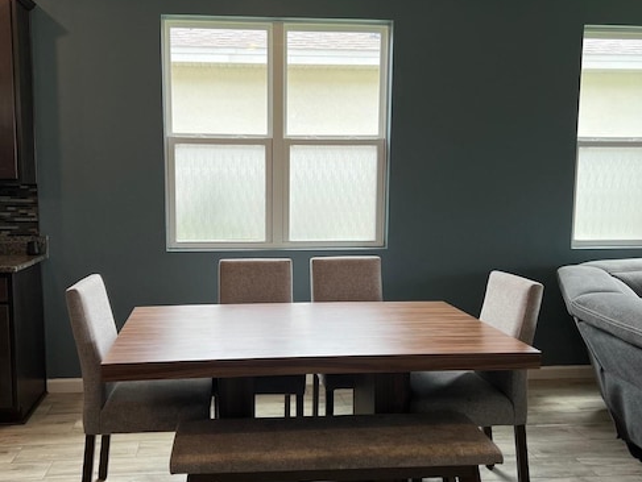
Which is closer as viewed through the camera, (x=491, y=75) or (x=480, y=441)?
(x=480, y=441)

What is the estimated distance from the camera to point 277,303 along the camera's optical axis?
107 inches

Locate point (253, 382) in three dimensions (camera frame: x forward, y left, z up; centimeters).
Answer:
(213, 26, -54)

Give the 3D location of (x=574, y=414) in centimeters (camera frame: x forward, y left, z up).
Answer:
(326, -142, -98)

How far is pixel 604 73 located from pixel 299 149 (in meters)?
2.11

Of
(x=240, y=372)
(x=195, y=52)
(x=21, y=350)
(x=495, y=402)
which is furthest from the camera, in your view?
(x=195, y=52)

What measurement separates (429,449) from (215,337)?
798 millimetres

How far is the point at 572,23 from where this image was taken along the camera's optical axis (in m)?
3.74

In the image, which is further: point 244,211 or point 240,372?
point 244,211

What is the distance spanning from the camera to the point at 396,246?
3.70 m

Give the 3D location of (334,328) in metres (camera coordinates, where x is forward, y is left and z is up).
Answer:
(2.15, -0.05, -0.33)

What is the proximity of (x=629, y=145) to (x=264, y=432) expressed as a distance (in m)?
3.35

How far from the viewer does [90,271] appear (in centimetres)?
340

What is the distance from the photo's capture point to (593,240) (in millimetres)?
3987

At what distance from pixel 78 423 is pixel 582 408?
9.32 feet

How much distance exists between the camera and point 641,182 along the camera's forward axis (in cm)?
400

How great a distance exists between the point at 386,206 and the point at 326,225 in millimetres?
410

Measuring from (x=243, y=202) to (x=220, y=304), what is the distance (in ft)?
3.64

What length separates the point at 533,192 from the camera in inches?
150

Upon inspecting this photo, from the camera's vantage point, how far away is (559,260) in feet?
12.7

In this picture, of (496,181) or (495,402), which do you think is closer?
(495,402)

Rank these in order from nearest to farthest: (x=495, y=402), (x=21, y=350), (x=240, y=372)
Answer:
1. (x=240, y=372)
2. (x=495, y=402)
3. (x=21, y=350)

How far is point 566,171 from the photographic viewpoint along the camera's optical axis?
381cm
